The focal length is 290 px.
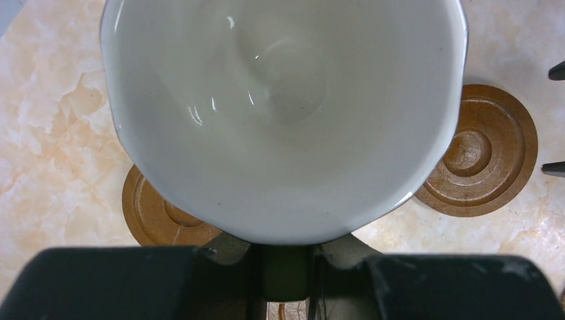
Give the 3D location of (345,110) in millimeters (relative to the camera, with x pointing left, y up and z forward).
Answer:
(-18, 15, 89)

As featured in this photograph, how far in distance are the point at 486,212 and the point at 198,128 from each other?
25.3cm

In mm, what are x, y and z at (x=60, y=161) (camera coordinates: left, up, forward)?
(196, -1, 246)

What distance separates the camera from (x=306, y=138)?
9.3 centimetres

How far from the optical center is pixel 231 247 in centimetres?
7.7

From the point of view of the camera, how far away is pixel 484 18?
229 millimetres

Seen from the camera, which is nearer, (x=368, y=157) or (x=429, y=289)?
(x=429, y=289)

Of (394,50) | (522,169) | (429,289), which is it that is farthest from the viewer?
(522,169)

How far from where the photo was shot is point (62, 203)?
0.252 meters

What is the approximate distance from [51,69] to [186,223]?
170 mm

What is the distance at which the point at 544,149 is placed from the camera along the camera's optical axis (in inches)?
9.62

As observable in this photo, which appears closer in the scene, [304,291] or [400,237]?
[304,291]

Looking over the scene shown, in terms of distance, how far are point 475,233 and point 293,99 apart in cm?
24.4

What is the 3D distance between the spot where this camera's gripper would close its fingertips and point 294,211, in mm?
71

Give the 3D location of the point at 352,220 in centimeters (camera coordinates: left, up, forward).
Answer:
(-1.7, -1.6, 7.6)

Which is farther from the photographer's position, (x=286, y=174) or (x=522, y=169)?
(x=522, y=169)

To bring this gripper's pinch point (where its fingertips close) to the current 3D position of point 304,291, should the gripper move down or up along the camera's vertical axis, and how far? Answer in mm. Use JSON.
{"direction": "down", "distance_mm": 23}

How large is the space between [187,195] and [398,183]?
0.054 m

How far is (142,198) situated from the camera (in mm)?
243

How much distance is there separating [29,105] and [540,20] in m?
0.426

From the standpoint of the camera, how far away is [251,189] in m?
0.082

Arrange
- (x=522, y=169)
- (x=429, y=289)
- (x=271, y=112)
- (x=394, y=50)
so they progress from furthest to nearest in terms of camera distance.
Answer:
(x=522, y=169)
(x=271, y=112)
(x=394, y=50)
(x=429, y=289)

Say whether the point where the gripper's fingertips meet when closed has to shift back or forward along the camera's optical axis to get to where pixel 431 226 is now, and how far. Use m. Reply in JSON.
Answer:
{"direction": "forward", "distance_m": 0.105}

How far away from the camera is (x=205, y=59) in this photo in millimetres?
86

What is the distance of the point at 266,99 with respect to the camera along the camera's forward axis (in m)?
0.100

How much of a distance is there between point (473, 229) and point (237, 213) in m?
0.256

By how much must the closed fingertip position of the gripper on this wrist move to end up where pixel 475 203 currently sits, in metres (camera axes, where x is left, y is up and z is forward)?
(-0.159, -0.017, 0.091)
